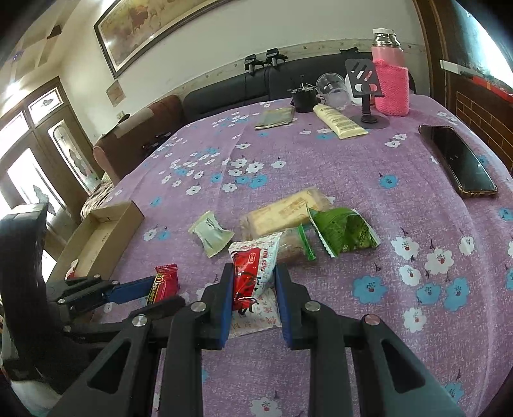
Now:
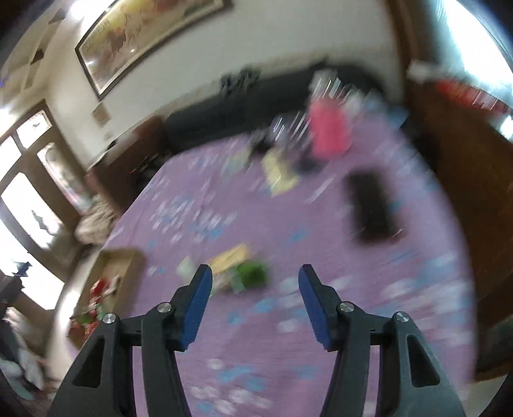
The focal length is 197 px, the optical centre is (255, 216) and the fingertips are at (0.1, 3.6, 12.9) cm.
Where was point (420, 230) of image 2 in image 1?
out of view
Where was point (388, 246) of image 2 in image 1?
[492, 201]
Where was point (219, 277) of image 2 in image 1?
[275, 239]
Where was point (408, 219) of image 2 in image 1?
[497, 177]
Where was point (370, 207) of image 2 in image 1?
[460, 159]
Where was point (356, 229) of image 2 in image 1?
[455, 181]
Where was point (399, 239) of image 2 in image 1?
[499, 196]
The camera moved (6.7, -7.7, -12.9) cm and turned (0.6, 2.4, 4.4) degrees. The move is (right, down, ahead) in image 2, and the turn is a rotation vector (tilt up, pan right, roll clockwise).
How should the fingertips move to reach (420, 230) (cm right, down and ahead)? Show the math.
Match in image 1: out of view, so can't triangulate
Depth by eye: about 21.5 cm
Right of the camera: about 24.4 cm
Down from the camera: about 2.0 cm
From the fingertips = (right, down, depth) - fingertips = (24.4, 2.0, 21.5) - (0.1, 3.6, 12.9) = (24.3, -1.6, 8.6) cm
Between the fingers? no
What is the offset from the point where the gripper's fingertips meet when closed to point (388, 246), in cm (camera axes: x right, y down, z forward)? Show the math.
Match in image 1: (492, 201)
Lens distortion: too large to triangulate
Depth by eye: about 23.1 cm
Right of the camera: about 18.8 cm
Down from the camera: about 4.2 cm
From the fingertips = (right, down, depth) - fingertips = (18.8, 4.2, 23.1) - (0.1, 3.6, 12.9) = (18.7, 0.6, 10.2) cm
Between the fingers? no
